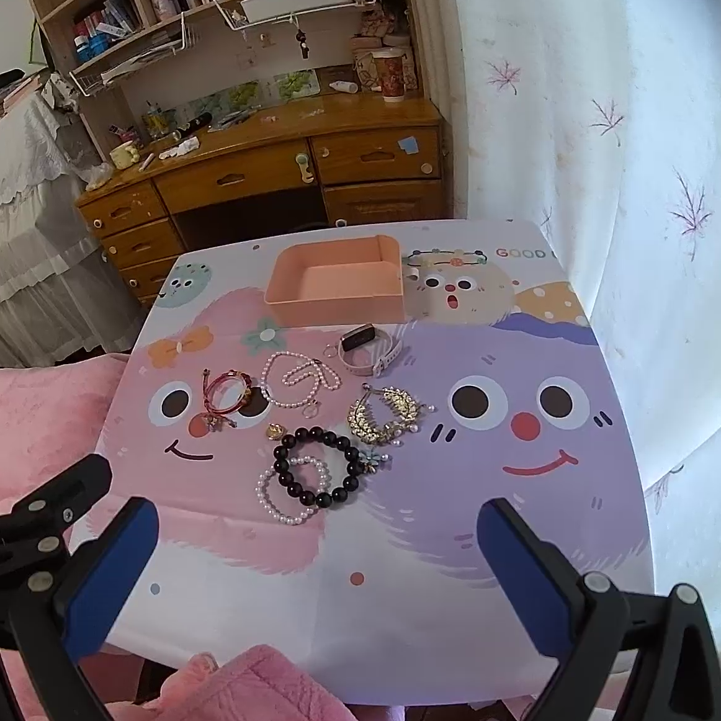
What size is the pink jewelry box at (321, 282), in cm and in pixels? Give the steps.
True span: about 18.5 cm
Opposite edges: (267, 287), (401, 277)
Span in the image = sqrt((401 - 267)^2 + (287 - 277)^2) = 134 px
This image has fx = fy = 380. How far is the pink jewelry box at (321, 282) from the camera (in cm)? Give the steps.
Distance from the camera = focal length * true span / span in the image = 380 * 18.5 / 134 = 52.5 cm
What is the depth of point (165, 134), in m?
1.200
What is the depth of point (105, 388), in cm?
72.7
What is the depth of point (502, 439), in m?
0.351
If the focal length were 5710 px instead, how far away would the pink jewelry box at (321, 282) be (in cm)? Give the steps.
Distance from the camera = focal length * true span / span in the image = 5710 * 18.5 / 134 = 788.3 cm
